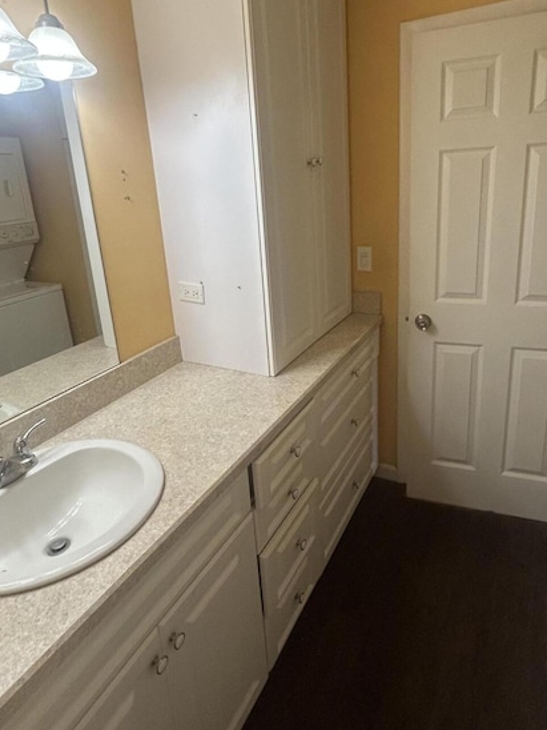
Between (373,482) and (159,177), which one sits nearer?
(159,177)

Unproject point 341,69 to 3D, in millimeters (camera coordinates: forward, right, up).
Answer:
(1666, 278, 1210)

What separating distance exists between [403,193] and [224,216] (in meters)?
0.85

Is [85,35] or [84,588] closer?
[84,588]

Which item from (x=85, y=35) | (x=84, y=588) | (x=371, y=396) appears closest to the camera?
(x=84, y=588)

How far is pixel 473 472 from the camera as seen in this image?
2.13m

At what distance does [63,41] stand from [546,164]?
1.61 metres

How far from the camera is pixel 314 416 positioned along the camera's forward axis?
1.55 meters

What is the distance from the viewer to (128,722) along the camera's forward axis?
3.10ft

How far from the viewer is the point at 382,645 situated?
1.64 metres

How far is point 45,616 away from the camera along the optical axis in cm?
80

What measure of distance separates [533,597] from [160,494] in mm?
1500

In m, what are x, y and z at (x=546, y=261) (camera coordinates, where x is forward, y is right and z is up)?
(1.67, 1.04, 0.41)

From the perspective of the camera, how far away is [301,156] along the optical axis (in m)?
1.49

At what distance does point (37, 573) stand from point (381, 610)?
4.26 feet

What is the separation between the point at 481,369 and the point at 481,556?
29.3 inches

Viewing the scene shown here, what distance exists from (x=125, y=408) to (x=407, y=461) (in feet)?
4.65

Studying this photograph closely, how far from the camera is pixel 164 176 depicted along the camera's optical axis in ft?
4.74

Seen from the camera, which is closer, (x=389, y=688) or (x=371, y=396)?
(x=389, y=688)

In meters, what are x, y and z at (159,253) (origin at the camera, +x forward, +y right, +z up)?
(1.55, -0.41, 0.41)

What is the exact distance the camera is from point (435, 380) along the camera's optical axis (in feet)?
6.73

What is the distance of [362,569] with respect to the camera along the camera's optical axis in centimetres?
192

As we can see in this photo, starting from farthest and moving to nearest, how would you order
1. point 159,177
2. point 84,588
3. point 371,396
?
point 371,396
point 159,177
point 84,588
